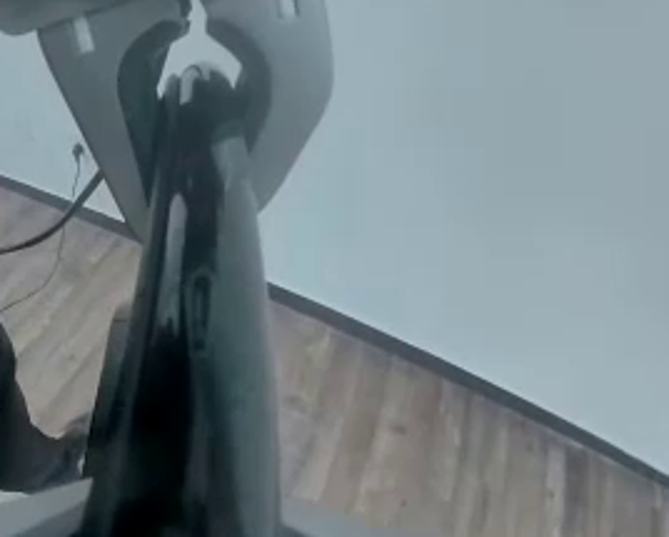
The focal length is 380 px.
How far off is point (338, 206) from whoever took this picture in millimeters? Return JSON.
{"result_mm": 983}
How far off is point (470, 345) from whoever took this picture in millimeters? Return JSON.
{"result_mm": 1198}
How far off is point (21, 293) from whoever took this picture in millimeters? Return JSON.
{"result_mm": 908}
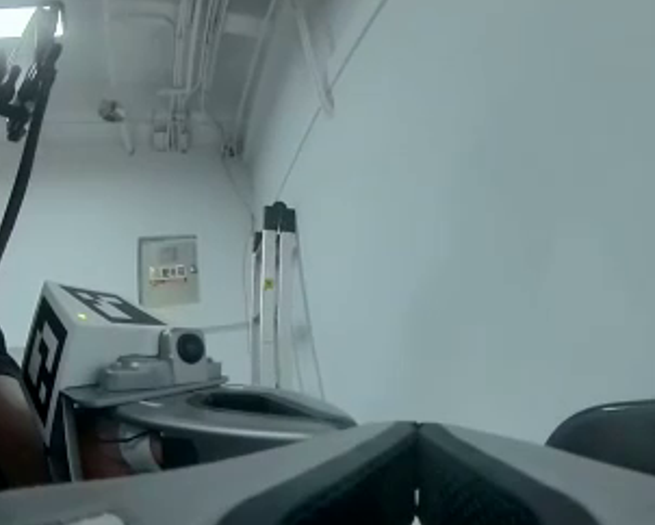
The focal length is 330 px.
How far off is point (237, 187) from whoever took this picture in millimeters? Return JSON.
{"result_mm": 2613}
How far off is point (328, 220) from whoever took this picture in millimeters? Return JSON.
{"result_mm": 1270}
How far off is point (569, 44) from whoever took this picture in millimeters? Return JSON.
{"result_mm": 378}
